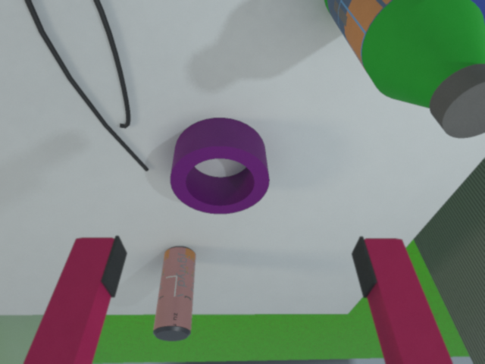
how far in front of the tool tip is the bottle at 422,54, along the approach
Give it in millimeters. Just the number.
82
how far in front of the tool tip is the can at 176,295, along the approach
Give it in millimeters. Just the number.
137
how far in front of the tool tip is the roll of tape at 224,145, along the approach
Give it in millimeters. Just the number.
177
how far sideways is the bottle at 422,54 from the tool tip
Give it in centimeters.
right: 8.7
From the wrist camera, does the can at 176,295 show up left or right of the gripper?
left
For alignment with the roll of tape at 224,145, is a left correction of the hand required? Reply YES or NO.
YES
